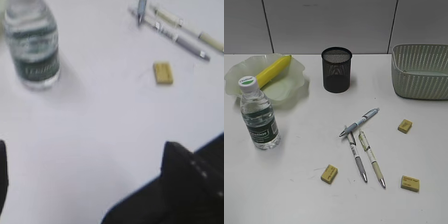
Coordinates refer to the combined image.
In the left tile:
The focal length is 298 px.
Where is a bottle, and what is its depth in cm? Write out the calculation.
Position in the image: (31, 38)
Opposite edges: (5, 32), (56, 25)
Size in pixels = sqrt((56 - 5)**2 + (32 - 25)**2) = 51 px
Physical size ~ 5.4 cm
Depth = focal length * physical size / size in pixels = 298 * 5.4 / 51 = 31.6 cm
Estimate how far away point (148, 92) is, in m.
0.403
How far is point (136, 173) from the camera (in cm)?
34.8
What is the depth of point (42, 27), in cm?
30.1
